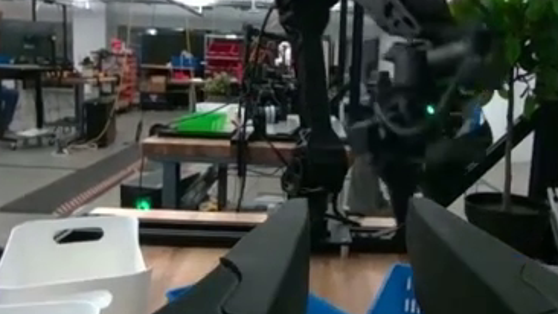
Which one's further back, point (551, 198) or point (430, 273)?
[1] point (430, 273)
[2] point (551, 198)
2
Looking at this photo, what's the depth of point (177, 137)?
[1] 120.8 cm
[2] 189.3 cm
2
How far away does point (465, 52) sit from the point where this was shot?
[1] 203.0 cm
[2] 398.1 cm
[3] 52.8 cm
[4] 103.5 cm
3
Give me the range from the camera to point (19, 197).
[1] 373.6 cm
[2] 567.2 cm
1
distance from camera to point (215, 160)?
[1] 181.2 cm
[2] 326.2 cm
1
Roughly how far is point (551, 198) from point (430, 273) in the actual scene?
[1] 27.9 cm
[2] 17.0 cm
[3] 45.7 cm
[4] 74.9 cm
4
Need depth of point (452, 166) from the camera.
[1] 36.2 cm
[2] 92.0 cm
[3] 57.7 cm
3
